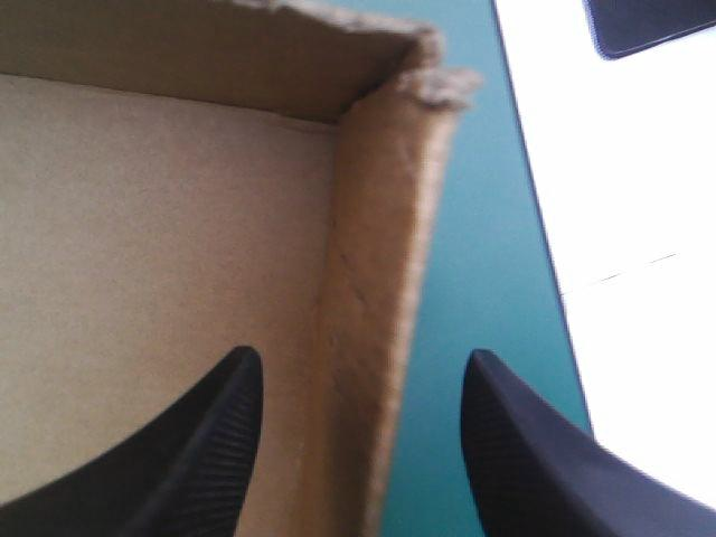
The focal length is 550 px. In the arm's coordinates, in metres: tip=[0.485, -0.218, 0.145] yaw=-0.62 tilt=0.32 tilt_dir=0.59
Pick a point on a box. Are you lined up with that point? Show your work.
Box: pixel (222, 165)
Where the gripper would land: (337, 322)
Error right in the picture ~ -0.039 m
Error up in the picture ~ 0.052 m
Picture right, in the arm's axes = (cos(yaw), sin(yaw)) = (cos(-0.62), sin(-0.62)) = (0.814, -0.581)
Picture up, in the arm's axes = (-sin(yaw), cos(yaw)) = (0.581, 0.814)
Move = error right * picture right + error up * picture up = -0.039 * (0.814, -0.581) + 0.052 * (0.581, 0.814) = (-0.002, 0.065) m
Target = tip + move = (0.485, -0.218) + (-0.002, 0.065) = (0.483, -0.153) m
Distance to move = sqrt((-0.002)**2 + 0.065**2) = 0.065 m
Lined up (within 0.02 m)? 0.065 >= 0.02, so no
